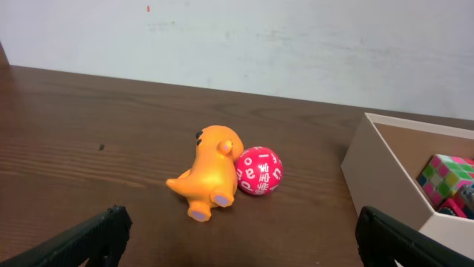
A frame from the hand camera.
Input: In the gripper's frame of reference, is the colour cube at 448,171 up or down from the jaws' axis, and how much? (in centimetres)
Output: 12.0 down
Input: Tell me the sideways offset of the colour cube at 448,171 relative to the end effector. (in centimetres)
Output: 29.1 to the right
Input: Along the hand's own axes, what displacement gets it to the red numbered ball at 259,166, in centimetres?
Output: 2.5 to the right, then 9.1 down, then 17.4 forward
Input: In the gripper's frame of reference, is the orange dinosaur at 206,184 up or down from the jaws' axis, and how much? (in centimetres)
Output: 8.6 down
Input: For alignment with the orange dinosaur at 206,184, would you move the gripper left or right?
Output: left
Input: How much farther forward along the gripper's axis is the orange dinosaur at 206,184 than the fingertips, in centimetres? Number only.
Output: 13.4
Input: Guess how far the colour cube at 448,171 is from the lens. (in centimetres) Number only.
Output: 33.1
